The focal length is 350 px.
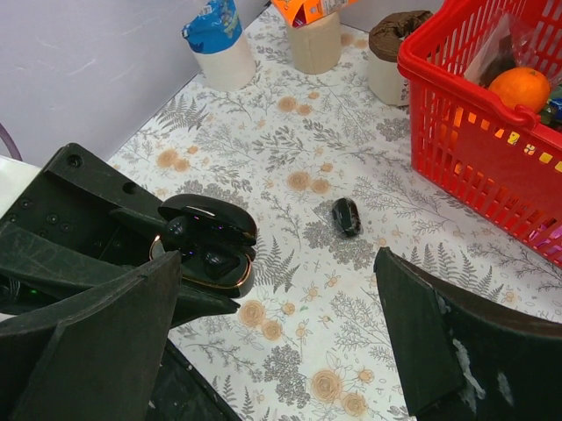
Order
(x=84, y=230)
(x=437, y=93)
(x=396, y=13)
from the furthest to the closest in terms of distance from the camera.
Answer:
(x=396, y=13) > (x=437, y=93) > (x=84, y=230)

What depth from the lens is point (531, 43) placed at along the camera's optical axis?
1.752 feet

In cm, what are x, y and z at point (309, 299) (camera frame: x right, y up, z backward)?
(4.2, -12.8, -51.8)

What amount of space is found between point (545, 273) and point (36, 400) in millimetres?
574

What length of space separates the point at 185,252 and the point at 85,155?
0.274ft

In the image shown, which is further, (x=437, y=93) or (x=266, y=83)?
(x=266, y=83)

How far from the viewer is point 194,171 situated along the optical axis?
2.190 feet

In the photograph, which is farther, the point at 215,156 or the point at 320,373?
the point at 215,156

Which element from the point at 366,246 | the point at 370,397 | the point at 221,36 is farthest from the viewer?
the point at 221,36

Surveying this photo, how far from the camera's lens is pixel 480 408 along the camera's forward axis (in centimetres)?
7.3

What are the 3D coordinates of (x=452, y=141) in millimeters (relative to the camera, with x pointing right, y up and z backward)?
(214, 91, -428)

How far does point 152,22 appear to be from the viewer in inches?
27.55

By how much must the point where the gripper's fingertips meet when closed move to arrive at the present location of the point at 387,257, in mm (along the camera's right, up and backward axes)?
(43, 2, 15)

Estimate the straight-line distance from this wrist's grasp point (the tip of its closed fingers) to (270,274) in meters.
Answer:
0.405

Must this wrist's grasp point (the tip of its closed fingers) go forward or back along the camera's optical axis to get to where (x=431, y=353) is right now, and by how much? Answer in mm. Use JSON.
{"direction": "back", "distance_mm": 56}

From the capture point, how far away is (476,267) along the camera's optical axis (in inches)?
19.18

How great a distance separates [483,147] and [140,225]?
1.228 ft

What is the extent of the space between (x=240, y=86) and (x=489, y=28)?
460 millimetres

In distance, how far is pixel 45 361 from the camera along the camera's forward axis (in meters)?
0.064

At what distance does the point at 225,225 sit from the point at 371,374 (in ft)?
1.271

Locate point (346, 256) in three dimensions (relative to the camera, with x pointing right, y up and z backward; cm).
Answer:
(10.0, -6.5, -53.4)

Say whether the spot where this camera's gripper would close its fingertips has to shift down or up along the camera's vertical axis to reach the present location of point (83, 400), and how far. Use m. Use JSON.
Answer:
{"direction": "down", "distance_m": 0.023}

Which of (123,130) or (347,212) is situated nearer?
(347,212)

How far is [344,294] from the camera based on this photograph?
510 millimetres

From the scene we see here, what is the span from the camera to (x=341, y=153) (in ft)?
2.018

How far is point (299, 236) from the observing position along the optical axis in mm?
564

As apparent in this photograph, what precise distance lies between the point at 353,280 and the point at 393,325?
402 mm
